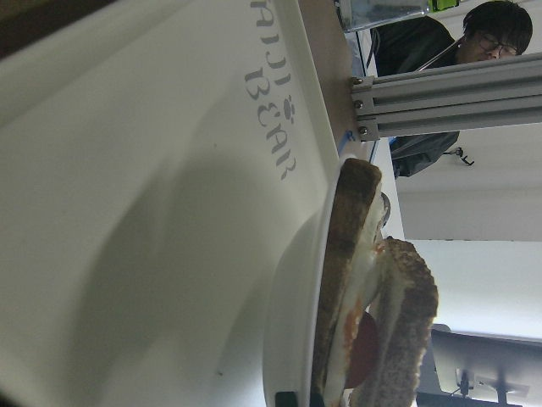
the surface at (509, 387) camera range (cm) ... 101.4
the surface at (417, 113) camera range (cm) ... 42.6
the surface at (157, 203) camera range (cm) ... 15.6
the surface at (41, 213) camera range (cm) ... 11.2
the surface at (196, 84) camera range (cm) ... 18.4
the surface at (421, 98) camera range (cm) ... 41.6
